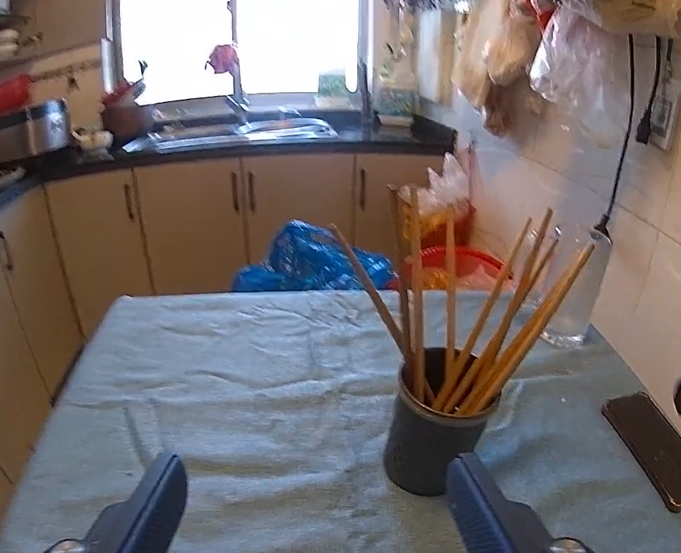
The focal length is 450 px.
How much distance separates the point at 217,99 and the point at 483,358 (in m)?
1.875

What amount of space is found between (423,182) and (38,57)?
1.784m

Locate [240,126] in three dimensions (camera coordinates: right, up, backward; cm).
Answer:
(-39.1, 61.2, -170.4)

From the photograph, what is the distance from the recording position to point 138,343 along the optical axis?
1.675 feet

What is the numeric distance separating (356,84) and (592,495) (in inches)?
74.07

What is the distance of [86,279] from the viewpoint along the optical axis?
1499 mm

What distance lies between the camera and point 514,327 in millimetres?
577

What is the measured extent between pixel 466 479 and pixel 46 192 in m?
1.667

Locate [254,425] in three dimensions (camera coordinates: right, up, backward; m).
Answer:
(-0.082, -0.140, -0.402)

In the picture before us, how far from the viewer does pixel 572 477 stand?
0.351 meters

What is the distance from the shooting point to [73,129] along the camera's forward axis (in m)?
1.683

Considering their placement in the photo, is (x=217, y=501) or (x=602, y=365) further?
(x=602, y=365)

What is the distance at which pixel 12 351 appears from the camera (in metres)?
1.075

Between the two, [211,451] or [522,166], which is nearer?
[211,451]

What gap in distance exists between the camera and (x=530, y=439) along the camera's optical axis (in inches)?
15.65

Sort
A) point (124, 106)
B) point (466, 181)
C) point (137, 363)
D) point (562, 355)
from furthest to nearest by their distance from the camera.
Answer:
point (124, 106) > point (466, 181) > point (562, 355) > point (137, 363)

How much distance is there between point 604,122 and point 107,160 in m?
1.417

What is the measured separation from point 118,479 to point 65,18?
2057 millimetres

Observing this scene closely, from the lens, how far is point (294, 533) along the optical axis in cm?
29.9

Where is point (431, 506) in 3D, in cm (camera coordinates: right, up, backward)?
(7.8, -18.6, -32.8)

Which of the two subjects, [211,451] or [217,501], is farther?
[211,451]

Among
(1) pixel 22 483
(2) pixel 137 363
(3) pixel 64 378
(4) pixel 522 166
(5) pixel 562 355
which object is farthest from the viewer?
(3) pixel 64 378

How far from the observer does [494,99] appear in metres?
1.020
